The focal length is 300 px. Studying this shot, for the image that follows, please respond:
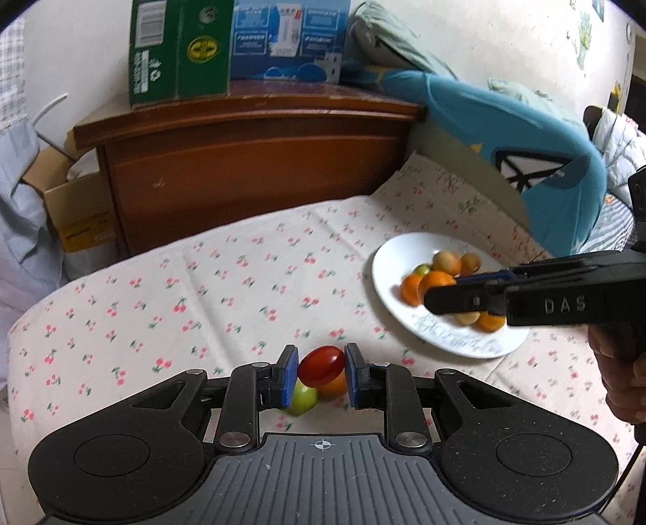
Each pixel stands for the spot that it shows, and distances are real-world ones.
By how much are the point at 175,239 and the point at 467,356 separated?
0.38 metres

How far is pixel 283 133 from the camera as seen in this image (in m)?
0.35

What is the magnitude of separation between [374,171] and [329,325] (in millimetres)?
293

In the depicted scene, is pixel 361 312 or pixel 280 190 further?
pixel 280 190

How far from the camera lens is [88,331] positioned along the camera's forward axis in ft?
0.73

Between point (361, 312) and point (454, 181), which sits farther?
point (454, 181)

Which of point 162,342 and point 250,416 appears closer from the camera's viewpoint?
point 250,416

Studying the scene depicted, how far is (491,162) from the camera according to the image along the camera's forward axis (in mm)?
337

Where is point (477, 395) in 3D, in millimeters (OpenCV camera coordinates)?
(46, 35, 78)

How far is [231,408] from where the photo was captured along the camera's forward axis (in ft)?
0.24

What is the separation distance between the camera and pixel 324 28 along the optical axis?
42.2 cm

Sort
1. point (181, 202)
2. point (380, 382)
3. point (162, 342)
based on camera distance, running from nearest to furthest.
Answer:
point (380, 382)
point (162, 342)
point (181, 202)

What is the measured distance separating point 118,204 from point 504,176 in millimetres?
488

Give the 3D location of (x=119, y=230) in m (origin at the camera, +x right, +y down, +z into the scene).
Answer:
(-0.266, -0.062, 0.325)

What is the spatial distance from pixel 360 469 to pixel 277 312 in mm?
234

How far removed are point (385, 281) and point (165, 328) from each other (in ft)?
0.74

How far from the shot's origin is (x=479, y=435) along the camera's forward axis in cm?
5.6

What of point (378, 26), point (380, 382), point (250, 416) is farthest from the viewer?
point (378, 26)

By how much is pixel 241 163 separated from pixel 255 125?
0.05 m

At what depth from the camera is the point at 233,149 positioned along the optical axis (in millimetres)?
334

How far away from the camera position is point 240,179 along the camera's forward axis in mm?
368

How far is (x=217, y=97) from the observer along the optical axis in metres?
0.27

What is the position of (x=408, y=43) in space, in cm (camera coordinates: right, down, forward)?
(15.1, -42.0, 40.0)
